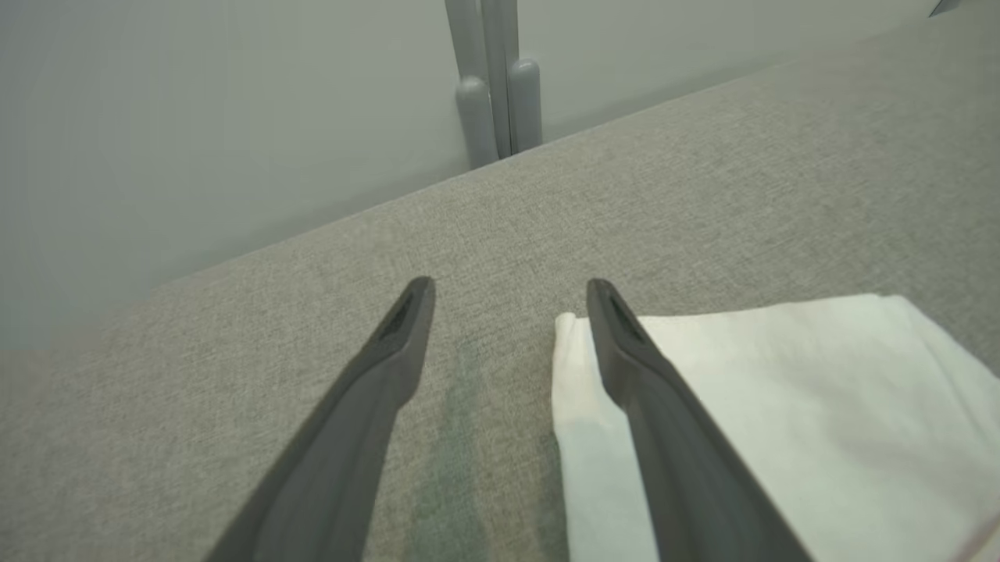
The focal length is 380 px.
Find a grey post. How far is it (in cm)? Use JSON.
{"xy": [496, 79], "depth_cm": 44.7}
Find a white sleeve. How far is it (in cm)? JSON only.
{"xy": [780, 406], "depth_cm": 11.5}
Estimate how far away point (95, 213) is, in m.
0.39
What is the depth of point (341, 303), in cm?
15.3
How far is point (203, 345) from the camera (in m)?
0.15
